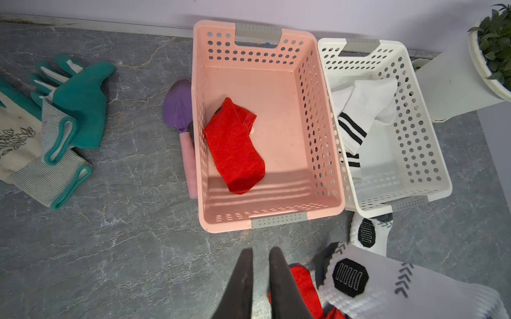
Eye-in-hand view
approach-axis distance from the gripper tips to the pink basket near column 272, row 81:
0.341 m.
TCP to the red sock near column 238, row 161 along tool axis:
0.207 m.
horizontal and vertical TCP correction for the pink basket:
Right by 0.031 m, up by 0.051 m.
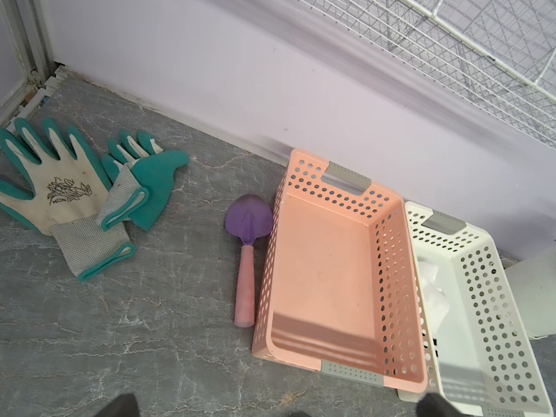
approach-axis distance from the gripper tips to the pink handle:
0.238 m.
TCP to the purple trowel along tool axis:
0.330 m.
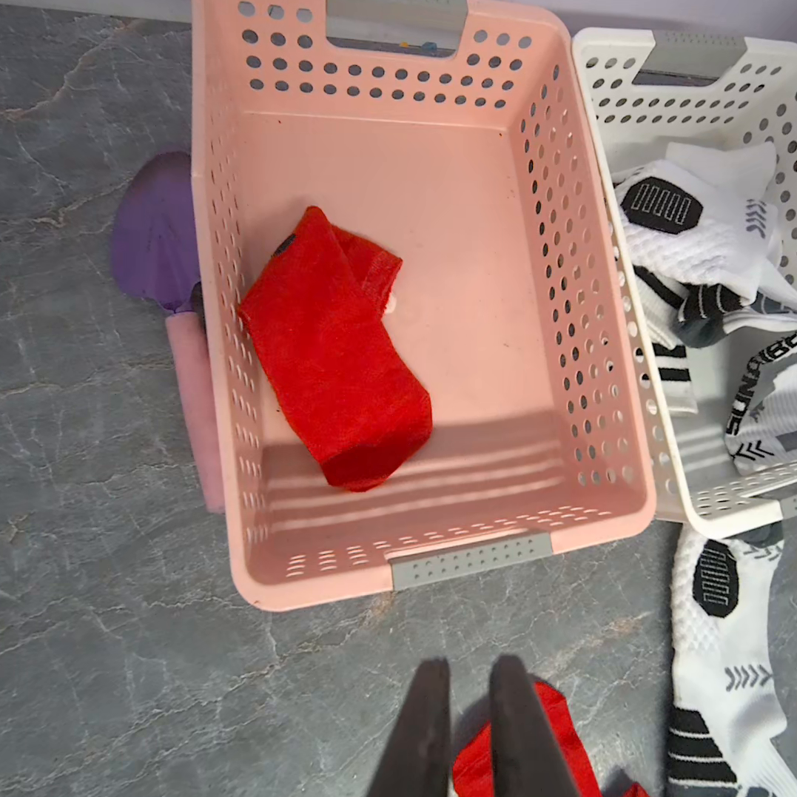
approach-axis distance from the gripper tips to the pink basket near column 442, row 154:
0.333 m.
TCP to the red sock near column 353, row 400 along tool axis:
0.196 m.
